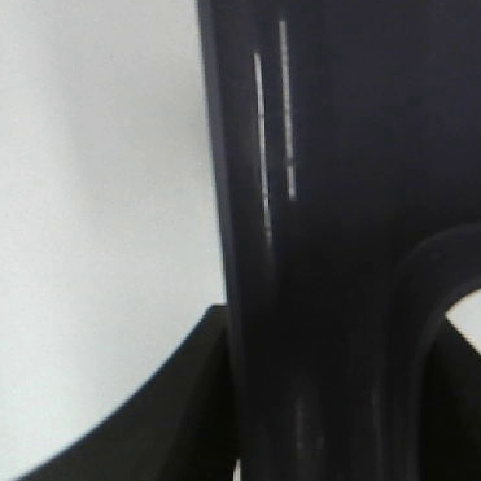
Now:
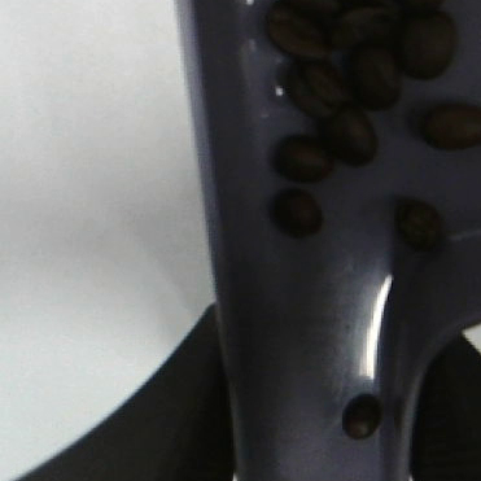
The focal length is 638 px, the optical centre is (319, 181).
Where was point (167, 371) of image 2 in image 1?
on the gripper
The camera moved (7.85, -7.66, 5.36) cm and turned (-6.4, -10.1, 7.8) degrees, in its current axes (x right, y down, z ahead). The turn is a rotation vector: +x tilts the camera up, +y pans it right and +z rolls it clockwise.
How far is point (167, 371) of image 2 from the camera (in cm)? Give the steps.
In image 1: it moves with the camera, so can't triangulate
Depth by eye: about 9.2 cm
